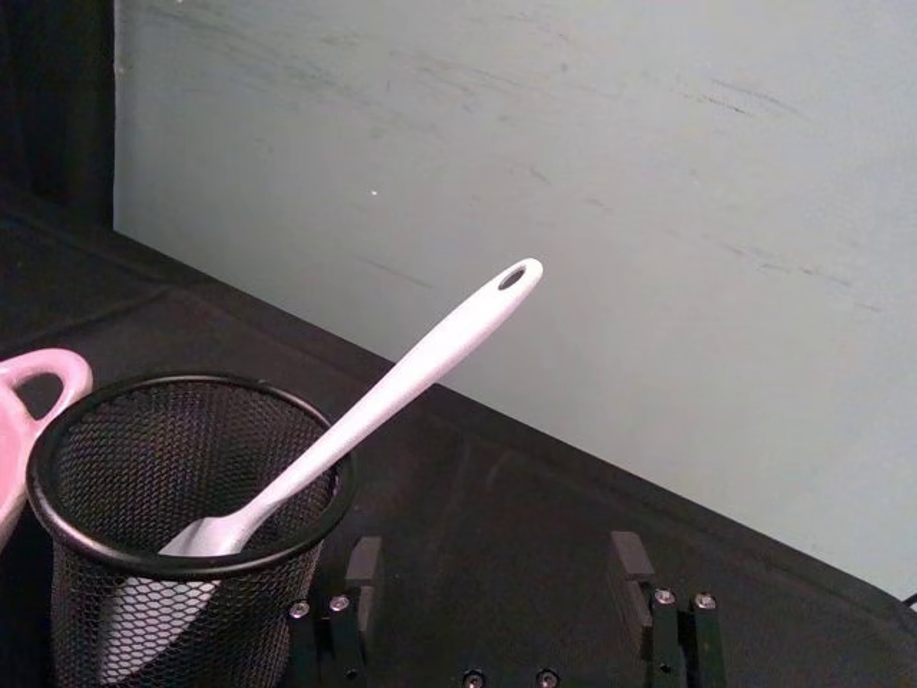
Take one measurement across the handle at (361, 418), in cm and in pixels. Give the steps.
Actual size ≈ 12.2 cm
Edge pixels: (250, 516), (539, 263)
Apparent size = √((539 − 250)² + (516 − 263)²) = 384 px
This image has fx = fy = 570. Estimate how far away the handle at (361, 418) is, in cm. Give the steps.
Distance = focal length × actual size ÷ apparent size = 570 × 12.2 ÷ 384 = 18.1 cm
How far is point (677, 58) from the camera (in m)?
0.582
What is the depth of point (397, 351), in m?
0.811
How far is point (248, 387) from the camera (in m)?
0.208
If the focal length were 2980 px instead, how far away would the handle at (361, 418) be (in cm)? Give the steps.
Distance = focal length × actual size ÷ apparent size = 2980 × 12.2 ÷ 384 = 94.7 cm
